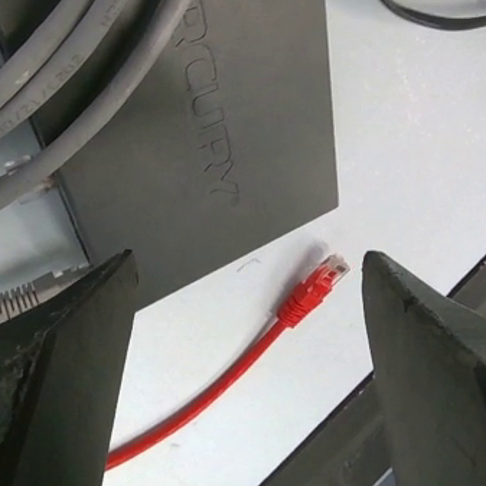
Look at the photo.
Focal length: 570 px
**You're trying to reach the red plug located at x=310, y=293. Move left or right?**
right

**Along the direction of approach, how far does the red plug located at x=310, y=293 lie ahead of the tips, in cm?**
6

